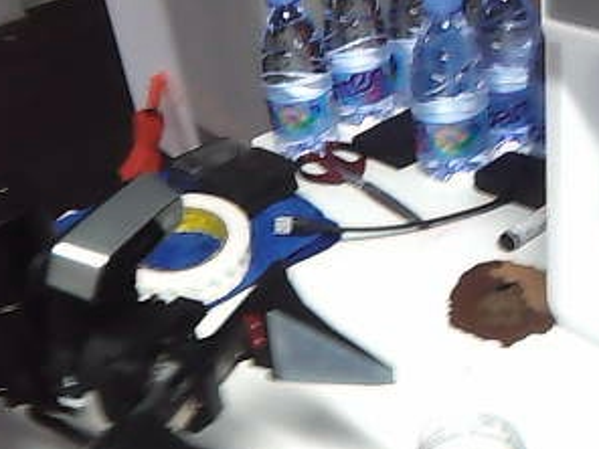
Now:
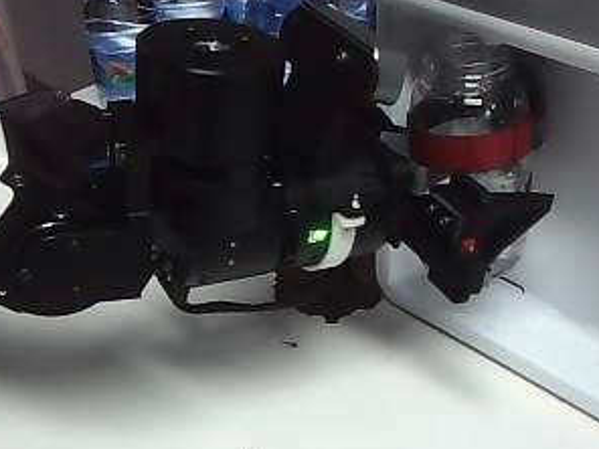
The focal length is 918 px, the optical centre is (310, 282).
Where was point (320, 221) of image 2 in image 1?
moved
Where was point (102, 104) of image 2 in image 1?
[279, 150]
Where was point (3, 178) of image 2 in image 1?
moved
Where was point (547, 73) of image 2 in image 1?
out of view
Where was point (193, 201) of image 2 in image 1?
moved
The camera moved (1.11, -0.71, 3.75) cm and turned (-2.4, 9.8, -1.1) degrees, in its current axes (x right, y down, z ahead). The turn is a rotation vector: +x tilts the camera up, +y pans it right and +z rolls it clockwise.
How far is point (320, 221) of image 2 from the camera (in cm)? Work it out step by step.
Same point in image 1: it moved, so can't triangulate
Estimated depth ≈ 43.0 cm
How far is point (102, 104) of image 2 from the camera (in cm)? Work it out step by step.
Same point in image 1: (279, 150)
Lens distortion: small
Corrected for the turn = (279, 150) rotated by (2.4, -9.8, 1.1) degrees = (122, 105)
Disparity in x = 122 − 102 = 20 px
Pixels from centre = 122 − 310 = -188 px
Depth = (focal length × move right − pixels from centre × move ahead) ÷ disparity = (918 × 1.11 − (-188) × 3.75) ÷ 20 = (1018.98 − (-705)) ÷ 20 = 1723.98 ÷ 20 = 86.2 cm
